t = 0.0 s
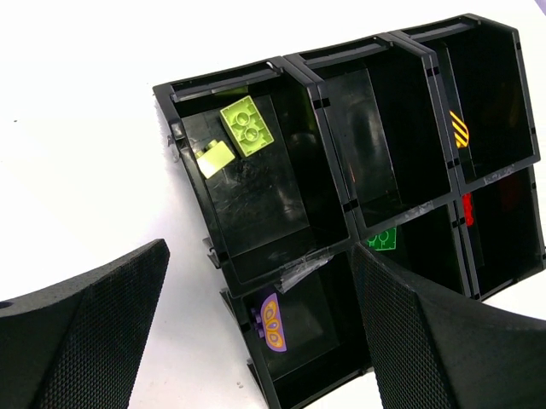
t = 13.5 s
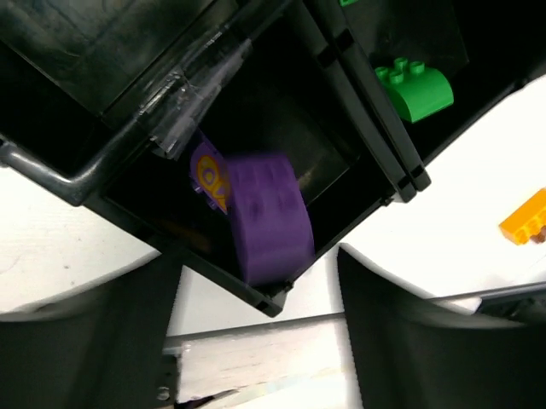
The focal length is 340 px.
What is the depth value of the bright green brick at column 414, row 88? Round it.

~0.20 metres

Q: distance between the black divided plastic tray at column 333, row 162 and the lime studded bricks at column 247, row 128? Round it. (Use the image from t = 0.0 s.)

~0.09 metres

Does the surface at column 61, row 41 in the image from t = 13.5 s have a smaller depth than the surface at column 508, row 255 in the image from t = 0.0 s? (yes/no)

Yes

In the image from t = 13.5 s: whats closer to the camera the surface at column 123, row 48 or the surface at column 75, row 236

The surface at column 123, row 48

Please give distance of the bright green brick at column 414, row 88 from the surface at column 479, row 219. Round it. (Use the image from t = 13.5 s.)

~0.24 metres

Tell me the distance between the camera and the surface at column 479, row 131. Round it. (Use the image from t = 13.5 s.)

~0.30 metres

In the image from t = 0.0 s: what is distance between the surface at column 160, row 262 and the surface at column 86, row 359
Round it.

~0.06 metres

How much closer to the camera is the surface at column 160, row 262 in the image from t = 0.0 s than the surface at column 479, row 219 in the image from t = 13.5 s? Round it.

0.22 metres

